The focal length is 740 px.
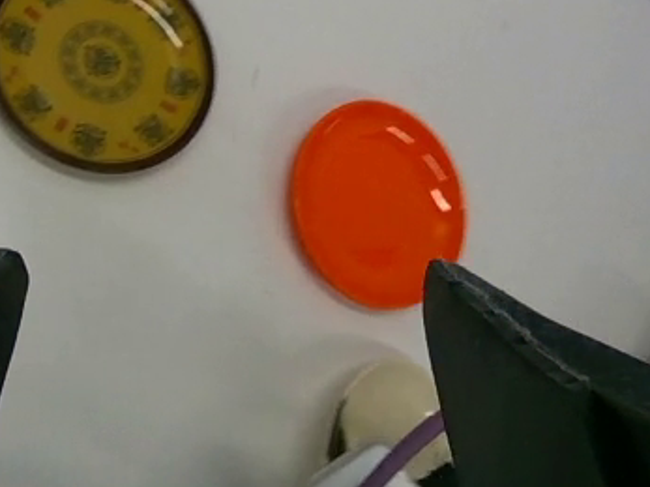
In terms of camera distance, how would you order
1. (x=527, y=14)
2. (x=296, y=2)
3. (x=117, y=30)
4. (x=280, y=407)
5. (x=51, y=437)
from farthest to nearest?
(x=527, y=14) → (x=296, y=2) → (x=280, y=407) → (x=117, y=30) → (x=51, y=437)

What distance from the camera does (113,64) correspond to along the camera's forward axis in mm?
450

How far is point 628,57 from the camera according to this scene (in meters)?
0.74

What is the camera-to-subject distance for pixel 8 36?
41.3 centimetres

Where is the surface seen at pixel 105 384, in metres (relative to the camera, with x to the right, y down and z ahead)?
(-0.129, 0.083, 0.427)

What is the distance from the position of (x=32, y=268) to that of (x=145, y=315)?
7.3 centimetres

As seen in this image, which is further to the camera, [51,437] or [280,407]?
[280,407]

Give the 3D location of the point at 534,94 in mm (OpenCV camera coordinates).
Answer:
(183, -132, 659)

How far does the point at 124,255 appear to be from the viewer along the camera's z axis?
44.2 centimetres

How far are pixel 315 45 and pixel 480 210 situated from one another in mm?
188

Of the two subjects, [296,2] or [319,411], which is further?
[296,2]

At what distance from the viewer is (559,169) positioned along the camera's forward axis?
66.0 centimetres

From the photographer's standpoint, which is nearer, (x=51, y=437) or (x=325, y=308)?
(x=51, y=437)

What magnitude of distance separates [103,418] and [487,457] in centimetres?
35.3

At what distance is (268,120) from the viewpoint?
51.1cm

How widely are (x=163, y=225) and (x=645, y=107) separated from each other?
0.51 m

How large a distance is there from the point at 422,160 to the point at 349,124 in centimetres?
6.8

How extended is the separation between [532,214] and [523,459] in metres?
0.56

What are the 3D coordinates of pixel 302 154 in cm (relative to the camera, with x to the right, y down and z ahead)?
(-1.6, -6.2, 50.4)

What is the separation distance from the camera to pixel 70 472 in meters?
0.41

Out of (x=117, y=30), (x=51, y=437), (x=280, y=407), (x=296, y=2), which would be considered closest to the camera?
(x=51, y=437)

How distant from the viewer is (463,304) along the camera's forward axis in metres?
0.12

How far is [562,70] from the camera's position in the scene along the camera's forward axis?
684 mm
